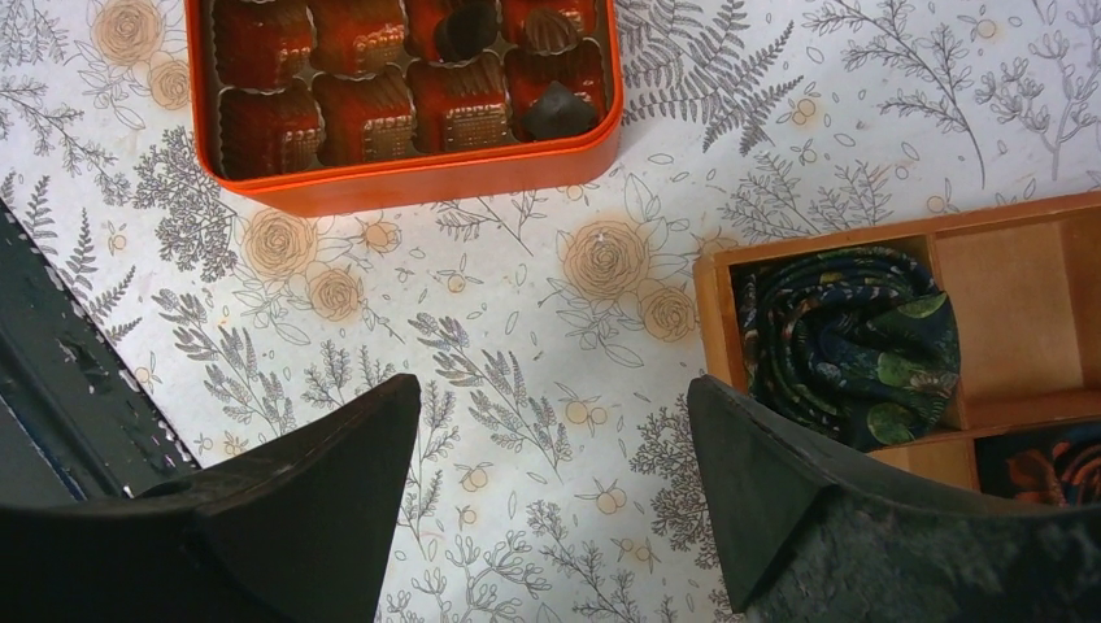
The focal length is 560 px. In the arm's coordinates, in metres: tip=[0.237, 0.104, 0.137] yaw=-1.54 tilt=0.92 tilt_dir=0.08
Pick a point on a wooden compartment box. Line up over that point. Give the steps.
Wooden compartment box: pixel (1010, 258)
Going straight down, the gripper lands at: (575, 367)
Error right in the picture ≈ 0.211 m
Error up in the picture ≈ 0.051 m
Picture right, in the arm's axes = (cos(yaw), sin(yaw)) = (cos(-1.54), sin(-1.54)) = (0.031, -1.000)
Picture up, in the arm's axes = (-sin(yaw), cos(yaw)) = (1.000, 0.031)
Move = error right * picture right + error up * picture up = 0.211 * (0.031, -1.000) + 0.051 * (1.000, 0.031) = (0.058, -0.209) m
New position = tip + move = (0.237, 0.104) + (0.058, -0.209) = (0.295, -0.105) m
Length of the move = sqrt(0.058^2 + (-0.209)^2) = 0.217 m
Lined up before moving (within 0.02 m)? 0.217 >= 0.02, so no
